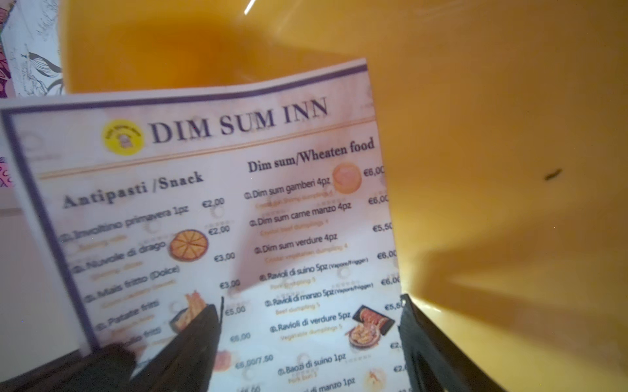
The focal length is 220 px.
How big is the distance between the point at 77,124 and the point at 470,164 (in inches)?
6.61

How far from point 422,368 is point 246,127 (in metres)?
0.116

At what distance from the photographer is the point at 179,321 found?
4.14 inches

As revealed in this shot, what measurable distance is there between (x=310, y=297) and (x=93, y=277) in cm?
9.9

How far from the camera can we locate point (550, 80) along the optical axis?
7.3 centimetres

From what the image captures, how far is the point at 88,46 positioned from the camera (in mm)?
103

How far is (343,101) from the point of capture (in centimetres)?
10.3

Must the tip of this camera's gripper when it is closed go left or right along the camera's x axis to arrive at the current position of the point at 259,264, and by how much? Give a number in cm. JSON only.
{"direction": "left", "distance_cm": 2.4}

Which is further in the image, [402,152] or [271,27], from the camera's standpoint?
[271,27]

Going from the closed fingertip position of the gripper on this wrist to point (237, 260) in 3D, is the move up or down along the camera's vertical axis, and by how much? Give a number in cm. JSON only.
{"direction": "up", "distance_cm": 2.0}

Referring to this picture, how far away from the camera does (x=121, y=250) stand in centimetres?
10.1

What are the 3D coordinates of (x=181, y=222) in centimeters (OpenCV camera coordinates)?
(-6.0, 1.3, 10.4)

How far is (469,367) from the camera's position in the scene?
0.204ft

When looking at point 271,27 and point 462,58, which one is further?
point 271,27

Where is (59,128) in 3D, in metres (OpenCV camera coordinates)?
(-0.108, -0.026, 0.096)

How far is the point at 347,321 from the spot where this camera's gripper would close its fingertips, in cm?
2.6

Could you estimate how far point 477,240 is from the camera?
0.303ft

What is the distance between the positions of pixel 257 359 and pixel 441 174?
120 mm

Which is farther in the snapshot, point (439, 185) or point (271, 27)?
point (271, 27)

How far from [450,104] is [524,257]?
6.3cm

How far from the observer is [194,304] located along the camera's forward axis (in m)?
0.107

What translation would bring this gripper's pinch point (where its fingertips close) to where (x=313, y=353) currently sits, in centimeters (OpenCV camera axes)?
(0.2, 2.5, 1.7)

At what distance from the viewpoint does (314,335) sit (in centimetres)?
11.1

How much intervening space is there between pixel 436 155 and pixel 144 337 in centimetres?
15.3

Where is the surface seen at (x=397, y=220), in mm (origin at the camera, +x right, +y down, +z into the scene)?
(43, 12, 106)
